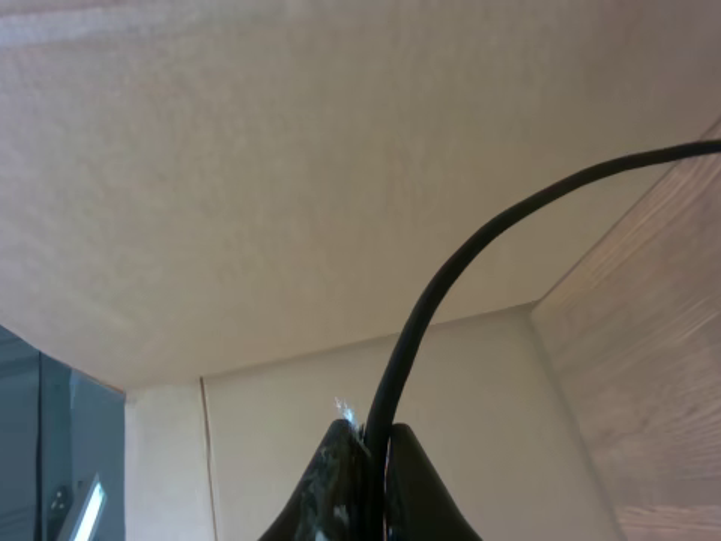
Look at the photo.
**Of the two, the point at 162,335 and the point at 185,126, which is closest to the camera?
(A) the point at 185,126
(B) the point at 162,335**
A

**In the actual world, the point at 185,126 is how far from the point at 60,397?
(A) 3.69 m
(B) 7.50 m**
A

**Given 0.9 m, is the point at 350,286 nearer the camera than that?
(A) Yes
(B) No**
A

